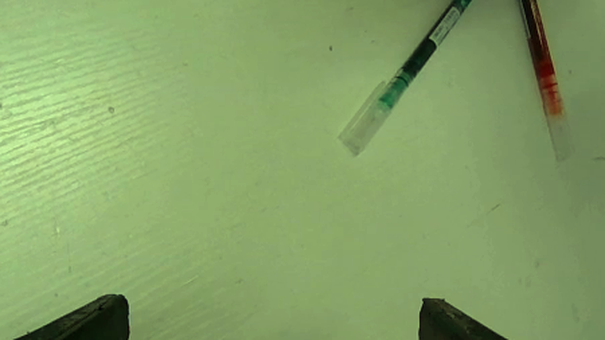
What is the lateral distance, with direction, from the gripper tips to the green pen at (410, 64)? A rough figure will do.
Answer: Right by 0.07 m
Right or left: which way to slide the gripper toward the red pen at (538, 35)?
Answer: Right
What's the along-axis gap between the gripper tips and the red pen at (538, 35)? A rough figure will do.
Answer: 0.25 m
